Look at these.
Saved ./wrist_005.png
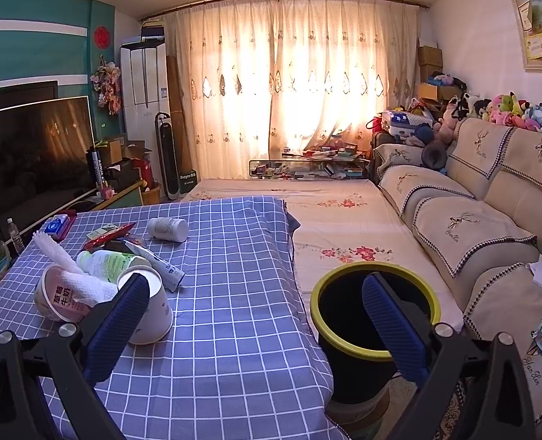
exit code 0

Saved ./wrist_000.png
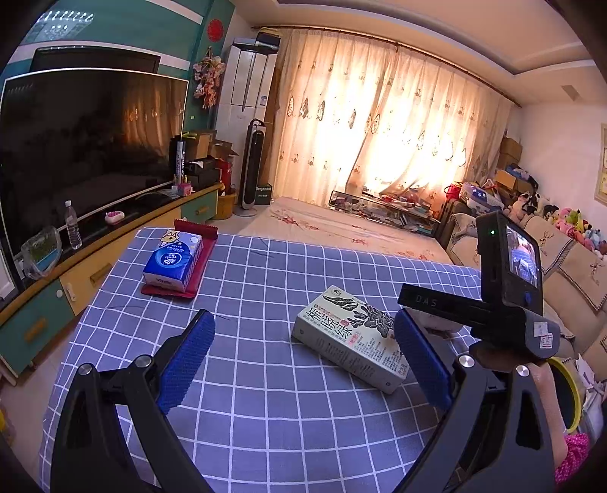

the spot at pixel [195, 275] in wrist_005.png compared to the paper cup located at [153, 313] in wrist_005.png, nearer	paper cup located at [153, 313] in wrist_005.png
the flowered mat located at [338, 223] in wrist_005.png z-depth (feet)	6
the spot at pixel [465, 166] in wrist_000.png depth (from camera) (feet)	7
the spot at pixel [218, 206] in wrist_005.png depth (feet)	2
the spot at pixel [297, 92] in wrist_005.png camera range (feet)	9
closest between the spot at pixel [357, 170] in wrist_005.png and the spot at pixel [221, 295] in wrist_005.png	spot at pixel [221, 295] in wrist_005.png
